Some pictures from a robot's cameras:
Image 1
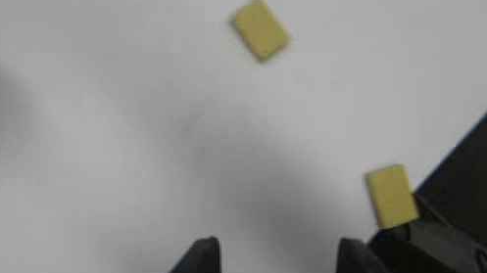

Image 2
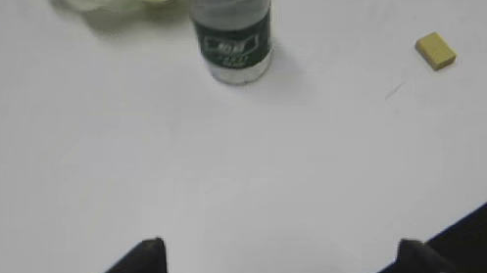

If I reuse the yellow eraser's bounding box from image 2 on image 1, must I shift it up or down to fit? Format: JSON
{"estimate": "down"}

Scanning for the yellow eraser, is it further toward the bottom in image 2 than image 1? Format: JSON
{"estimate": "no"}

